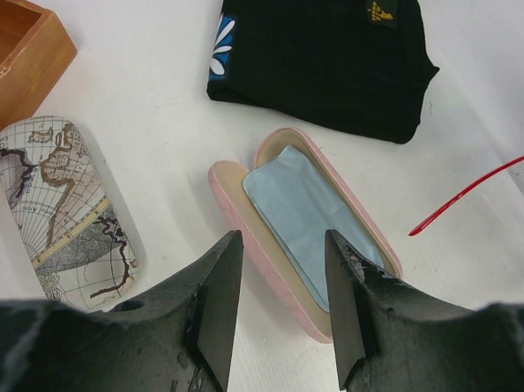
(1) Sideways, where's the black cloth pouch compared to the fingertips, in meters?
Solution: 0.047 to the right
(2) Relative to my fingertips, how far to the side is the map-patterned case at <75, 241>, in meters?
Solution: 0.143 to the left
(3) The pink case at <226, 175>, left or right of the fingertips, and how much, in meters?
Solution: 0.045 to the left
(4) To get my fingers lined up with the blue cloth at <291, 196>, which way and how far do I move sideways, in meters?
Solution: 0.007 to the right
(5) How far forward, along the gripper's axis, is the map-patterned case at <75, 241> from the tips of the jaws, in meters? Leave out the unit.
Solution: 0.044
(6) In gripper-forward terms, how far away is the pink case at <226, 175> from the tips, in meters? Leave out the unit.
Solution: 0.105
